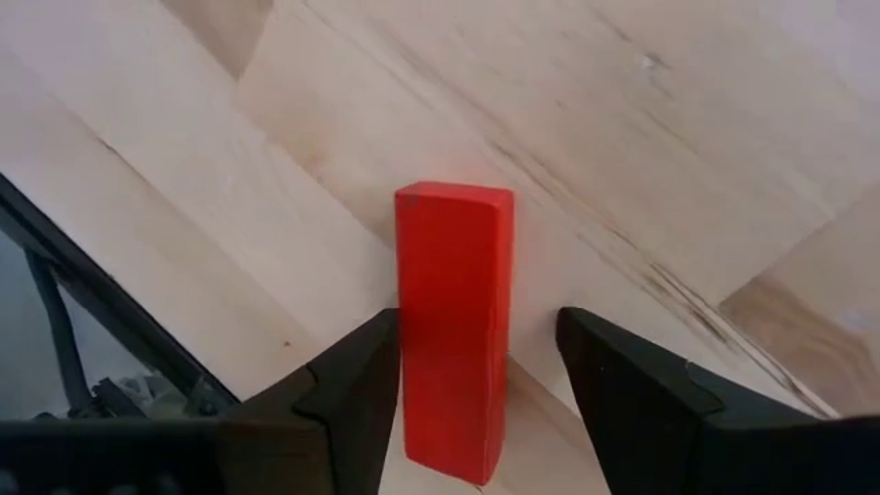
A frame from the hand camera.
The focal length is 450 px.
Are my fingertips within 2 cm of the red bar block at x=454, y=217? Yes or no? No.
